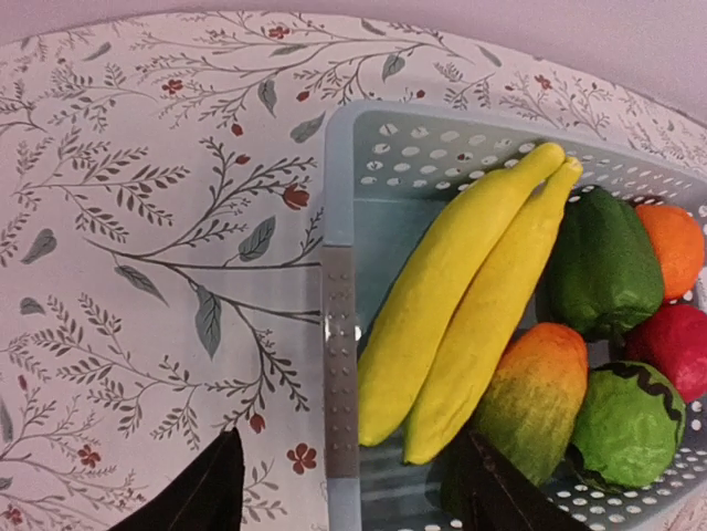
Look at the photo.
[request] how far away is the round green ball from the gripper's fingertips in x, y and z? use meters and camera axes x forward, y left, z up, measuring from the fingertips.
[reply] 0.050, -0.140, -0.033
[request] In meters, what are the coordinates of the green pepper in a camera-aligned frame (x forward, y left, z up) whose origin is the gripper's fingertip point?
[reply] 0.084, -0.141, 0.049
[request] how far away is the mango from the gripper's fingertips in x, y and z? use meters and camera axes x forward, y left, z up, measuring from the fingertips.
[reply] 0.069, -0.091, -0.011
